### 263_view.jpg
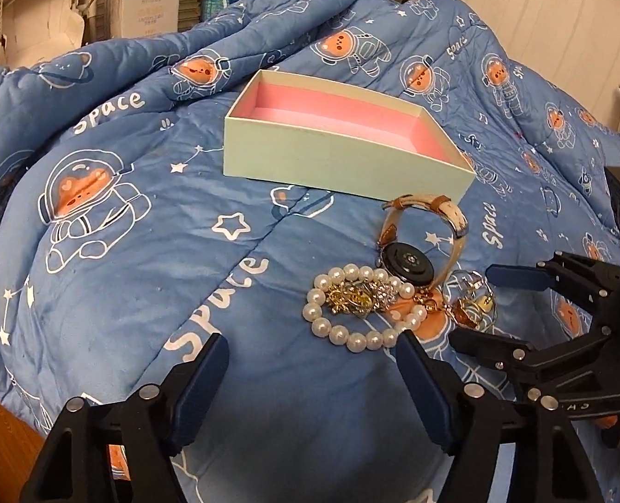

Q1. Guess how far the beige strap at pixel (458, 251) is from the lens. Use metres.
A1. 0.15

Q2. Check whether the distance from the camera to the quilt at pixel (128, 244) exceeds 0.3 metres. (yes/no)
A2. no

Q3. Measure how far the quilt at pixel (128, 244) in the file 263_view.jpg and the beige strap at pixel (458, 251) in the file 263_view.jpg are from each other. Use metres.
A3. 0.19

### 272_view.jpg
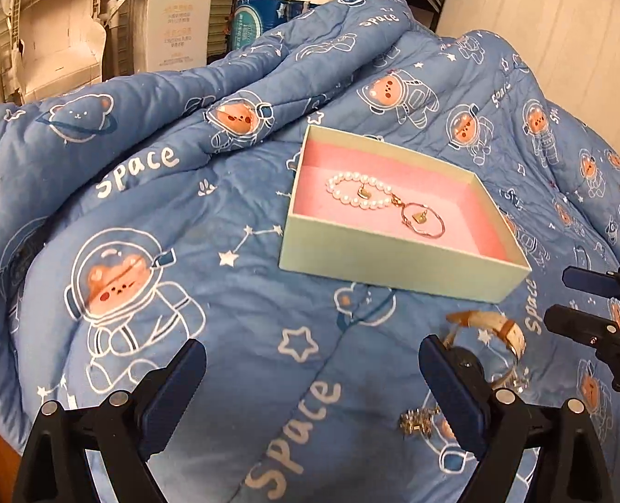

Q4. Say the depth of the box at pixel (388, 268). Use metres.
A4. 0.19

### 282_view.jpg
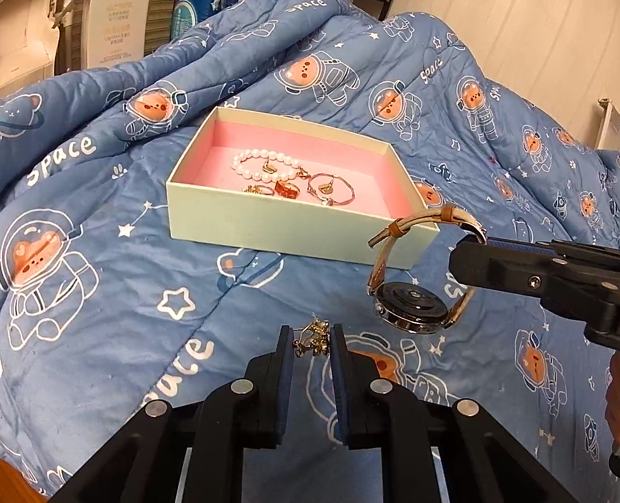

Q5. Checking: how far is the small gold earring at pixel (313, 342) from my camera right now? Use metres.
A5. 0.12

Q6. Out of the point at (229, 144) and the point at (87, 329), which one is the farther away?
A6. point at (229, 144)

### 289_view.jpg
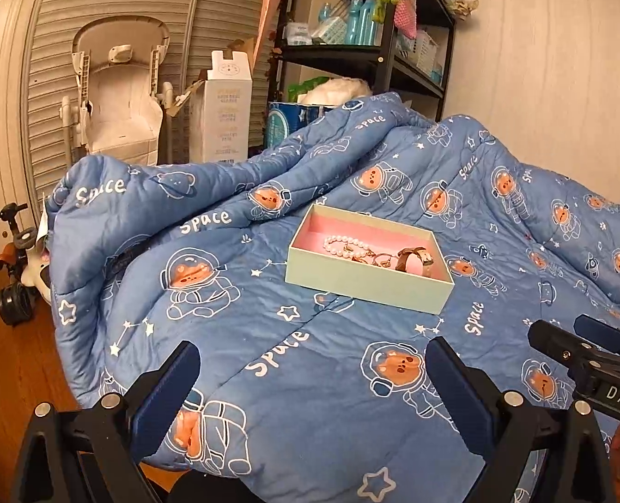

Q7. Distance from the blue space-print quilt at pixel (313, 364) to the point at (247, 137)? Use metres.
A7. 0.59

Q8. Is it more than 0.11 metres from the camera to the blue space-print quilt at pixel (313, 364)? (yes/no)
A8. yes

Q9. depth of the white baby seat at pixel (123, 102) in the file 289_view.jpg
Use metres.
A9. 0.97

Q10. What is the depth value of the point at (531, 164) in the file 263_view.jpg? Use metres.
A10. 0.41

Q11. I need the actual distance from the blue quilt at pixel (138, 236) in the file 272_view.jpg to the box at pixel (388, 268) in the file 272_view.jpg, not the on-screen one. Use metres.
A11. 0.17

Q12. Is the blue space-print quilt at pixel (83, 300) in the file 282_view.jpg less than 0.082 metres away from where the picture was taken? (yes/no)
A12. no

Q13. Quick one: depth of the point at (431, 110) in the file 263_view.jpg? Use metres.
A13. 0.39

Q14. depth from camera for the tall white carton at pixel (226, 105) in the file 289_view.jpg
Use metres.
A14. 0.58

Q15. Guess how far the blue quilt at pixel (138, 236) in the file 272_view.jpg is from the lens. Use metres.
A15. 0.16

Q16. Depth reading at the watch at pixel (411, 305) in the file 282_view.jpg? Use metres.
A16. 0.13

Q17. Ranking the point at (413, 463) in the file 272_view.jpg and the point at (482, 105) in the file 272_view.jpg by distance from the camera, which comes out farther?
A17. point at (482, 105) in the file 272_view.jpg

